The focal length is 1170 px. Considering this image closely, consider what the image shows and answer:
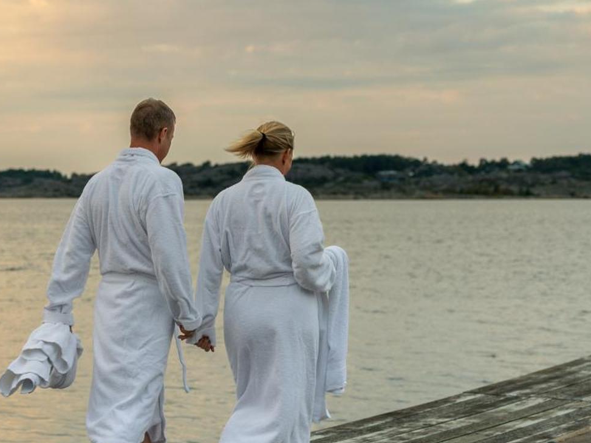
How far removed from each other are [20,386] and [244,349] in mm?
1010

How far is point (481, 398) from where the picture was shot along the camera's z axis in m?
9.24

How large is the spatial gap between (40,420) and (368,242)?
59474 mm

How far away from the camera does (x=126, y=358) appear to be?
5.25 metres

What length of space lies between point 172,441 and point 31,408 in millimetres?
3281

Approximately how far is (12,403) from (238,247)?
11.5 metres

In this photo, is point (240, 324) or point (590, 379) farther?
point (590, 379)

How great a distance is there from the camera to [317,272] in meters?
5.31

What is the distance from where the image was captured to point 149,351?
527 cm

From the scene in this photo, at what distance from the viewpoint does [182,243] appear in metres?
5.17

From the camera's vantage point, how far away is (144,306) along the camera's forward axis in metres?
5.27

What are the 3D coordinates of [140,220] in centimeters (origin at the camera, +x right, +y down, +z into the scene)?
(-69, 0, 522)

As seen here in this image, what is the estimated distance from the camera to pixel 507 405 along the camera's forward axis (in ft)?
29.2

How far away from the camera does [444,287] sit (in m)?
36.8

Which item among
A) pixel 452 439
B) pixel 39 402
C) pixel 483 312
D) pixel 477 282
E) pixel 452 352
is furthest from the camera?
pixel 477 282

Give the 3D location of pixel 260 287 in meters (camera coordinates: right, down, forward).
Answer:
(-0.16, 0.31, 5.43)

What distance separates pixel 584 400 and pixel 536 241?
212ft

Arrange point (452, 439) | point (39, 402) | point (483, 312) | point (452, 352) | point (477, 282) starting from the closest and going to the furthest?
point (452, 439) < point (39, 402) < point (452, 352) < point (483, 312) < point (477, 282)

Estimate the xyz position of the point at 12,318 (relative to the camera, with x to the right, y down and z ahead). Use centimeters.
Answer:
(-698, 239, 2917)

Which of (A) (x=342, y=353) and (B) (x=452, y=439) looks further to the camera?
(B) (x=452, y=439)

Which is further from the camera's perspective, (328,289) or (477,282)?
(477,282)

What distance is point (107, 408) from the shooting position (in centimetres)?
527

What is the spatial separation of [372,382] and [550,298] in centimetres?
1610
